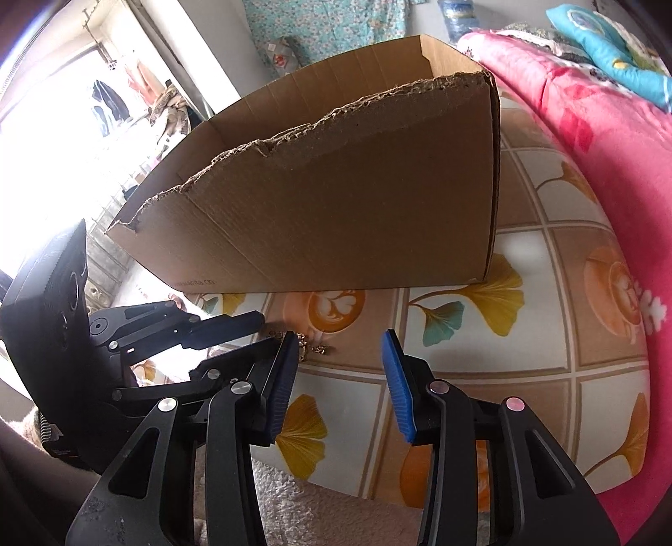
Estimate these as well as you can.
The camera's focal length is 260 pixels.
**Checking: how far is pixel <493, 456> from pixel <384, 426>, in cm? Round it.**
6

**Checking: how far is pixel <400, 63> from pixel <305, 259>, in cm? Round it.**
22

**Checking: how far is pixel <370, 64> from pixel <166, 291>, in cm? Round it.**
34

